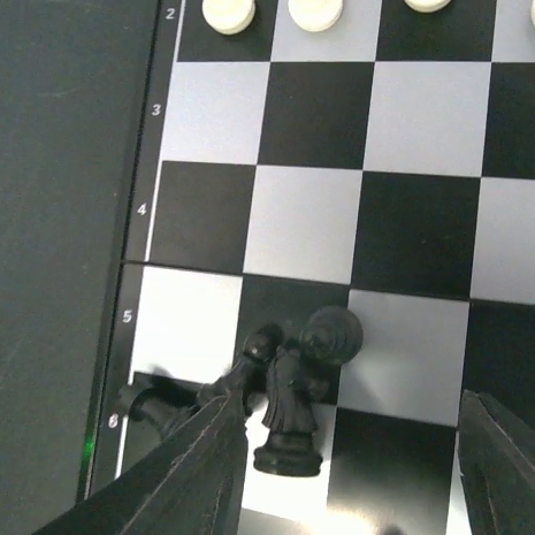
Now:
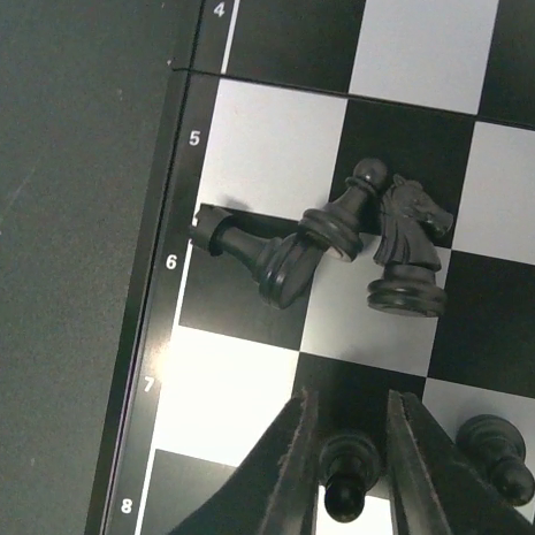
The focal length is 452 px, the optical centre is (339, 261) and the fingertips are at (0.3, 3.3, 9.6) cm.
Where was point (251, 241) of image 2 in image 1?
[162, 410]
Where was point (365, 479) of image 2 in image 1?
out of view
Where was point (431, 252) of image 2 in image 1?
[307, 418]
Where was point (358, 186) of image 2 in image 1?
[245, 361]
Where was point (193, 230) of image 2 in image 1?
[117, 404]
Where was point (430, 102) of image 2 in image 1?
[311, 276]
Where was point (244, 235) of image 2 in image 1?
[159, 404]
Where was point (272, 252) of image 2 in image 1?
[175, 421]
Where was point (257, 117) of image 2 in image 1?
[174, 297]
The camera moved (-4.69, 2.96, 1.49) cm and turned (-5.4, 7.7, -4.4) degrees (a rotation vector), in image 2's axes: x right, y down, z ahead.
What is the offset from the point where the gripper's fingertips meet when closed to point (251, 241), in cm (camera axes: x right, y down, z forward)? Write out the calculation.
Match in image 1: (162, 410)
Lens distortion: small
With the camera's turn undone = (162, 410) rotated by (5.4, -7.7, 4.4) degrees = (83, 355)
Parallax in x = 83 - 251 = -168 px
Pixels from centre = 83 - 339 = -256 px
Depth = (focal length * move right - pixels from centre * move ahead) / parallax = (452 * (-4.69) - (-256) * 1.49) / (-168) = (-2119.88 - (-381.44)) / (-168) = -1738.44 / (-168) = 10.3 cm
Right of the camera = (x - centre x) * depth / focal length = (251 - 339) * 10.3 / 452 = -2.0 cm
Down from the camera = (y - centre y) * depth / focal length = (241 - 261) * 10.3 / 452 = -0.5 cm
Offset = (right, down, depth) - fingertips = (-2.0, -0.5, 10.3) - (0.3, 3.3, 9.6) = (-2.3, -3.8, 0.7) cm
Between the fingers? no
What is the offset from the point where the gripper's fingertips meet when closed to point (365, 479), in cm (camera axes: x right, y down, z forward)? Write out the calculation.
Match in image 1: out of view, so can't triangulate
Depth by eye ≈ 10.2 cm
Right of the camera = (x - centre x) * depth / focal length = (365 - 339) * 10.2 / 452 = 0.6 cm
Down from the camera = (y - centre y) * depth / focal length = (479 - 261) * 10.2 / 452 = 4.9 cm
Offset = (right, down, depth) - fingertips = (0.6, 4.9, 10.2) - (0.3, 3.3, 9.6) = (0.3, 1.6, 0.6) cm
Between the fingers? maybe
